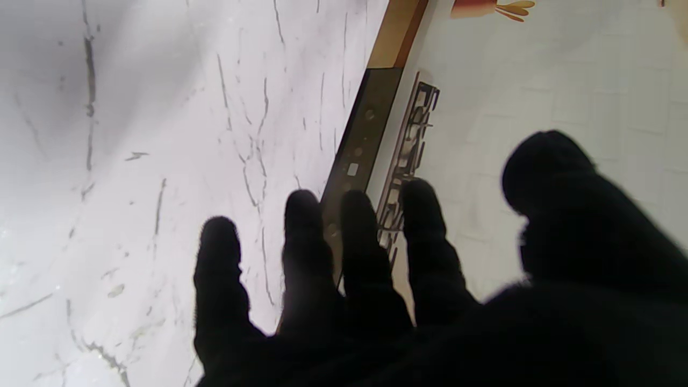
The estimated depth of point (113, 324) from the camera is 7.5 inches.
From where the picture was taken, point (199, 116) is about 9.0 inches away.
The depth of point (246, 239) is 12.8 inches.
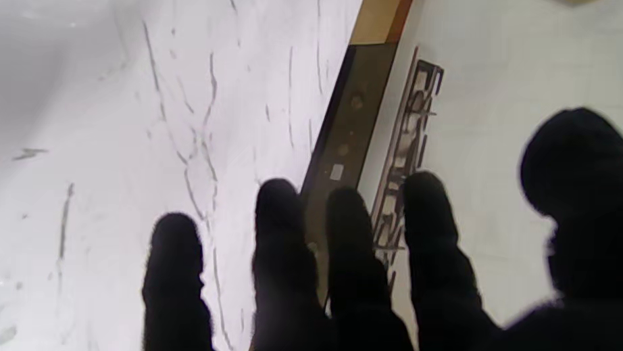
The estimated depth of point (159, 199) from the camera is 10.2 inches.
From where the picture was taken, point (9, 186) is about 6.6 inches away.
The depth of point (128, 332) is 9.7 inches.
